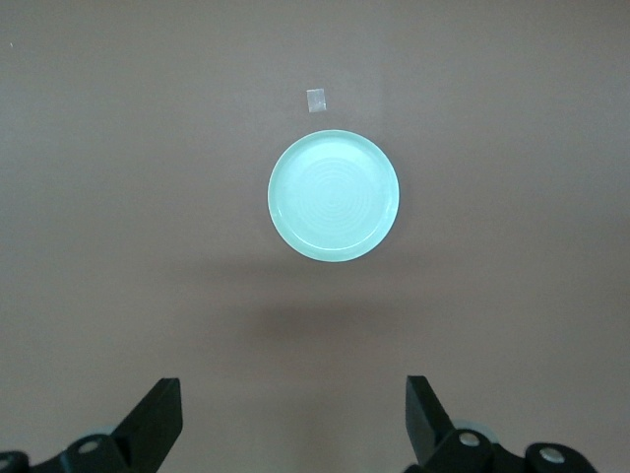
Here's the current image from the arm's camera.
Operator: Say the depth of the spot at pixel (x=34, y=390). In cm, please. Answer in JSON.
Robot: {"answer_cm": 61.1}
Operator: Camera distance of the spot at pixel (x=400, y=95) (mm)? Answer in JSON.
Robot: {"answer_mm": 524}
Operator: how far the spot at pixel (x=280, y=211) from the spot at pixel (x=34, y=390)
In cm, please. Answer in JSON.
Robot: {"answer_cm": 49.6}
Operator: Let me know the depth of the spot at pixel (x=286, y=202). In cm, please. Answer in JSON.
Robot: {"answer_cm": 55.0}
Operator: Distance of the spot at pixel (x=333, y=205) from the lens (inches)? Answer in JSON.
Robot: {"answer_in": 21.7}
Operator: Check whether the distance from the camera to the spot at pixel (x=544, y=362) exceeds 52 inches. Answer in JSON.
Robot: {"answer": false}
